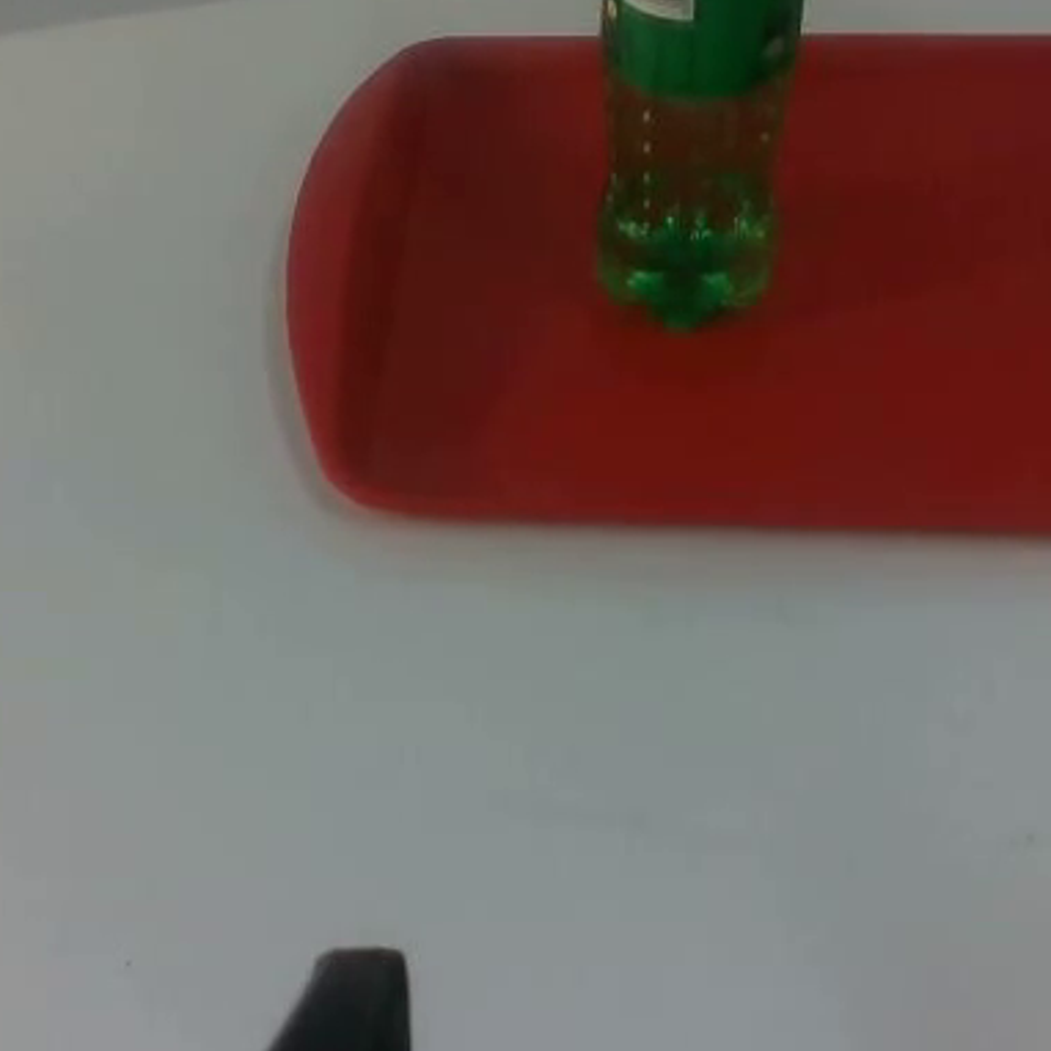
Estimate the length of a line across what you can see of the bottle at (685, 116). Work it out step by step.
Physical size ≈ 5.3 cm
Edges: (608, 116), (779, 118)
Apparent size = √((779 - 608)² + (118 - 116)²) = 171 px
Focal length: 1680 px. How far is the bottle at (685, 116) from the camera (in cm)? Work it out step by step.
Distance = focal length · physical size / apparent size = 1680 · 5.3 / 171 = 52.1 cm
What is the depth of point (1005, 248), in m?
0.596
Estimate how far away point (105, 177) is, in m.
0.652
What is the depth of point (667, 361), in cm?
56.7
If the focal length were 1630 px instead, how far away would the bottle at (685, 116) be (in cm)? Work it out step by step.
Distance = focal length · physical size / apparent size = 1630 · 5.3 / 171 = 50.5 cm
